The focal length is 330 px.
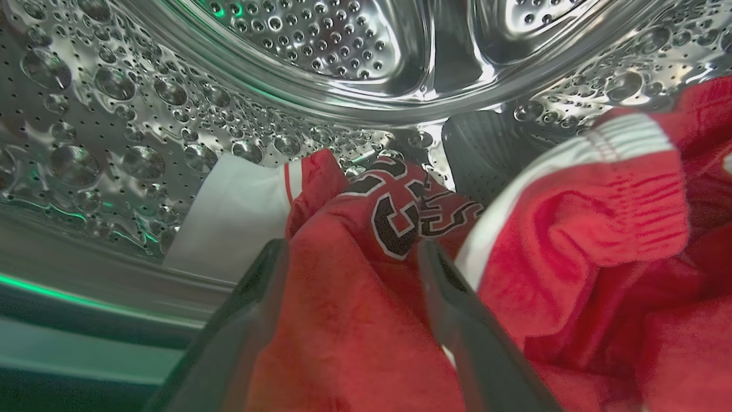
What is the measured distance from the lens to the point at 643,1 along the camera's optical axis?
251mm

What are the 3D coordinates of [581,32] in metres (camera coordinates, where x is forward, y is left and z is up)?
(0.285, -0.194, 0.156)

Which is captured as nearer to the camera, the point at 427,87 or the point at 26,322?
the point at 26,322

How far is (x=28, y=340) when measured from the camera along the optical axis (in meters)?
0.091

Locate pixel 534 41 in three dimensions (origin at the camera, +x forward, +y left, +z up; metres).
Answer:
(0.302, -0.159, 0.156)

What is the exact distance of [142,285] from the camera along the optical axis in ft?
0.420

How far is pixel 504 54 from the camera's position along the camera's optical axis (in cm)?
31.3

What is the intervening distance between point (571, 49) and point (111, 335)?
1.253 ft

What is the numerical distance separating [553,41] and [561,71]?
2.9 centimetres

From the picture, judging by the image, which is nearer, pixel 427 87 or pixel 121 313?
pixel 121 313

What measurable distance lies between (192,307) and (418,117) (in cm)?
29.2

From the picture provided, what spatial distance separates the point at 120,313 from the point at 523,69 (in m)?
0.365

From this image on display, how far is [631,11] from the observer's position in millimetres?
259

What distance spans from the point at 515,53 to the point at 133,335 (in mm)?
359

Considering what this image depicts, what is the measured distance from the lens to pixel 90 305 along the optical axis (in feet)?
0.351

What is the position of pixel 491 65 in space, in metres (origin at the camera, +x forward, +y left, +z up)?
(0.322, -0.125, 0.140)

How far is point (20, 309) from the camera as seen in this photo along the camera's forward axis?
9.2 centimetres

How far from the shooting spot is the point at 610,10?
0.266 metres

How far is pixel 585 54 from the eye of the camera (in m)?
0.291

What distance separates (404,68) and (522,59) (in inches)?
4.54
